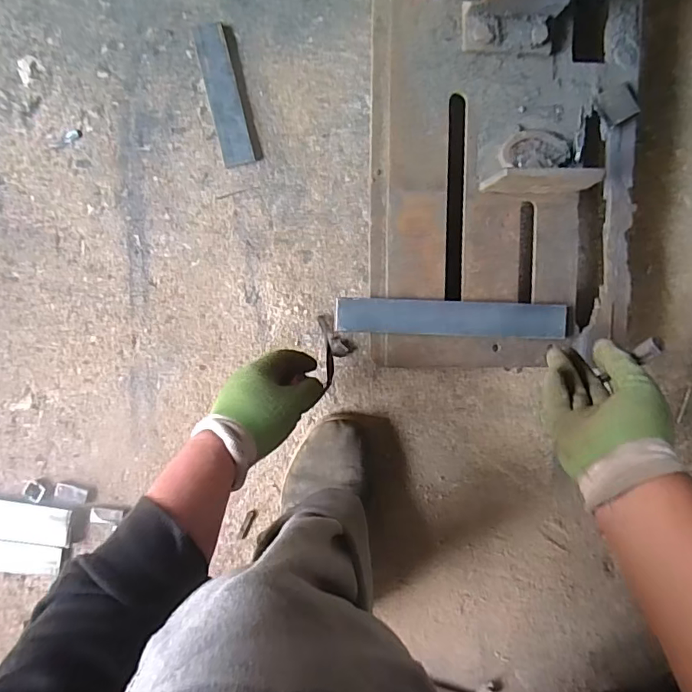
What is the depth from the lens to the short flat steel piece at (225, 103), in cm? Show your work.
Opposite edges: (205, 24), (241, 166)
Real size across the view ≈ 18.0 cm
Apparent size = √((241 - 205)² + (166 - 24)²) = 146 px
Focal length ≈ 490 px
Depth = focal length × real size / apparent size = 490 × 18.0 / 146 = 60.4 cm
